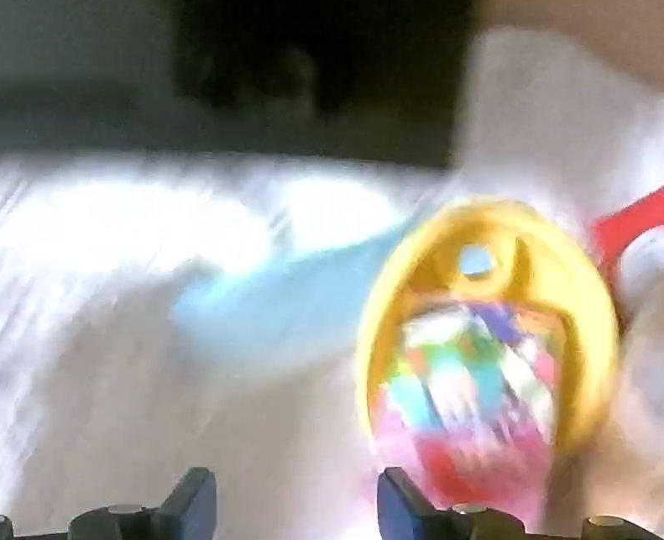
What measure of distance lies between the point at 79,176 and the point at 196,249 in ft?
0.257

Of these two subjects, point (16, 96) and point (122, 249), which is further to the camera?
point (122, 249)

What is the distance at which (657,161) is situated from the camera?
15.20 inches

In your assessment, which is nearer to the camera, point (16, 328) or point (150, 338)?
point (16, 328)

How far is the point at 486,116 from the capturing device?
345 millimetres

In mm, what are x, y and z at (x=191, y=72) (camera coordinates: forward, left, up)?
(220, 51, 74)

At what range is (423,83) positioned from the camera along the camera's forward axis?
230mm

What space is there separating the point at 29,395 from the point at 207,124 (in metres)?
0.122

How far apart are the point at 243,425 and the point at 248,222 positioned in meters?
0.113

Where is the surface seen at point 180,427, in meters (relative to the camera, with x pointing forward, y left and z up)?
(0.260, 0.067, -0.069)

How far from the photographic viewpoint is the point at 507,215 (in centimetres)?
20.7

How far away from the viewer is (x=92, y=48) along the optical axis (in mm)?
209

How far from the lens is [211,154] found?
239 millimetres

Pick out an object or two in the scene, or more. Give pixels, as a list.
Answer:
- yellow-framed colourful packet (486, 347)

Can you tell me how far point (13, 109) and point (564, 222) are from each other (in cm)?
29.5

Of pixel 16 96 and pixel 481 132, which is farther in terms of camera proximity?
pixel 481 132

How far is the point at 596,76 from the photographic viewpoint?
362 mm

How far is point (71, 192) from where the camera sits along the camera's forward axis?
316mm
